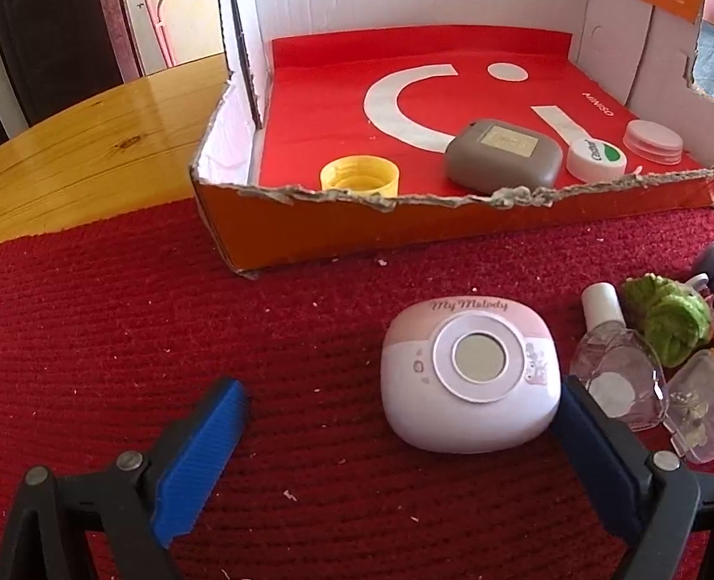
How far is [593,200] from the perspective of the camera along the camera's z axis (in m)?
0.118

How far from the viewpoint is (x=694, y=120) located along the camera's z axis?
0.152 m

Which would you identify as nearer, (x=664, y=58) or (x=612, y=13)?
(x=664, y=58)

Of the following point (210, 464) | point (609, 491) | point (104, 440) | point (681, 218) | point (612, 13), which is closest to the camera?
point (609, 491)

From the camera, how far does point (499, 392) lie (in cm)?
8.7

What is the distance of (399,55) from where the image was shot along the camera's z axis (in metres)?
0.253

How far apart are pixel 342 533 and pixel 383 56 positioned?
0.293 metres

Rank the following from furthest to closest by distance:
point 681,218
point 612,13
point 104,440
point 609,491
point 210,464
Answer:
point 612,13 → point 681,218 → point 104,440 → point 210,464 → point 609,491

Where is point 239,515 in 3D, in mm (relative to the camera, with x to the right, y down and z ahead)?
(-36, 65, 94)

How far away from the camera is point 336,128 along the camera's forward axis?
0.197 metres

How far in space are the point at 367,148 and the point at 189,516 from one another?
0.171 metres

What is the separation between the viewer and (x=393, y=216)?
0.111 meters

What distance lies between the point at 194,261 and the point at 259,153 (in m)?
0.074

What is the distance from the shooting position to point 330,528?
0.092 meters

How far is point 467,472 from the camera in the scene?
97 mm

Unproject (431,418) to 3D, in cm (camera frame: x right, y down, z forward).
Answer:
(1.8, 3.1, 8.9)

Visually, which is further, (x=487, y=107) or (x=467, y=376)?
(x=487, y=107)

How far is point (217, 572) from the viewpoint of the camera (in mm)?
84

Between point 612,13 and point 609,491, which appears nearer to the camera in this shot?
point 609,491

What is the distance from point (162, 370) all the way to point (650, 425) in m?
0.164

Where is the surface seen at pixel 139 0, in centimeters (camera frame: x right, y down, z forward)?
(-68.7, -84.2, 77.2)

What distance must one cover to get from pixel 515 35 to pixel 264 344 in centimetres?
29.8
